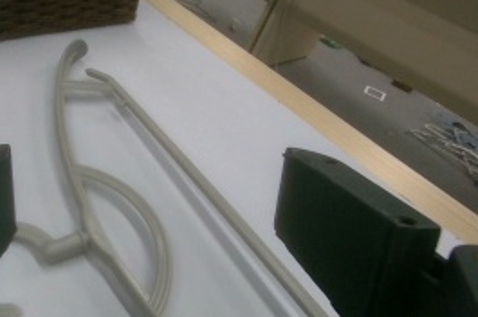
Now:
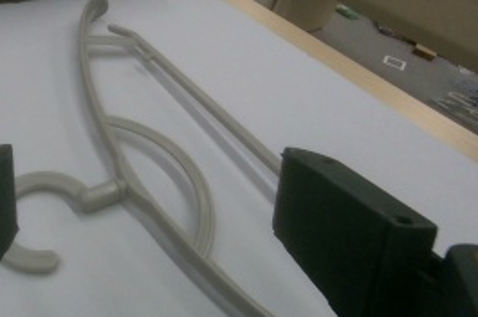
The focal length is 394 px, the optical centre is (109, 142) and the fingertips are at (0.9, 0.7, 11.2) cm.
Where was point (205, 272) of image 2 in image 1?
out of view
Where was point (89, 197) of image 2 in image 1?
[53, 248]
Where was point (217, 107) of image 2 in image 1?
[184, 157]
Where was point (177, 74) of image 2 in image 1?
[149, 122]
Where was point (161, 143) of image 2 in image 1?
[126, 194]
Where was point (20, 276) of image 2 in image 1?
out of view
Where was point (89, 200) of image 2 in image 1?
[53, 252]
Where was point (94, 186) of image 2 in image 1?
[59, 237]
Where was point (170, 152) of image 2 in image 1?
[134, 203]
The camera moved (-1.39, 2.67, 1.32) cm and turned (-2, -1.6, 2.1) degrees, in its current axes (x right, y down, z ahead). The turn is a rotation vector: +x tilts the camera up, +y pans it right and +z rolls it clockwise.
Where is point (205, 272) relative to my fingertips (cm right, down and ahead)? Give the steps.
Match in image 1: out of view, so can't triangulate
Estimated depth ≈ 21.2 cm
Right of the camera = (x - centre x) * depth / focal length = (205 - 109) * 21.2 / 394 = 5.2 cm
Down from the camera = (y - centre y) * depth / focal length = (272 - 142) * 21.2 / 394 = 7.0 cm
Offset = (right, down, depth) - fingertips = (5.2, 7.0, 21.2) - (0.9, 0.7, 11.2) = (4.3, 6.3, 10.0) cm
Would closing now pinch that exact spot? no
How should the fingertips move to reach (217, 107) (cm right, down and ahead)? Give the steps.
Match in image 1: (184, 157)
Lens distortion: small
With the camera's turn undone = (184, 157) rotated by (2, 1.6, -2.1) degrees = (196, 140)
Disparity in y = 140 - 107 = 33 px
Pixels from centre = 140 - 142 = -2 px
Depth = (focal length * move down - pixels from centre * move ahead) / disparity = (394 * 2.67 - (-2) * 1.32) / 33 = (1051.98 - (-2.64)) / 33 = 1054.62 / 33 = 32.0 cm
Right of the camera = (x - centre x) * depth / focal length = (217 - 109) * 32.0 / 394 = 8.8 cm
Down from the camera = (y - centre y) * depth / focal length = (107 - 142) * 32.0 / 394 = -2.8 cm
Offset = (right, down, depth) - fingertips = (8.8, -2.8, 32.0) - (0.9, 0.7, 11.2) = (7.9, -3.5, 20.8) cm
Would closing now pinch that exact spot? no
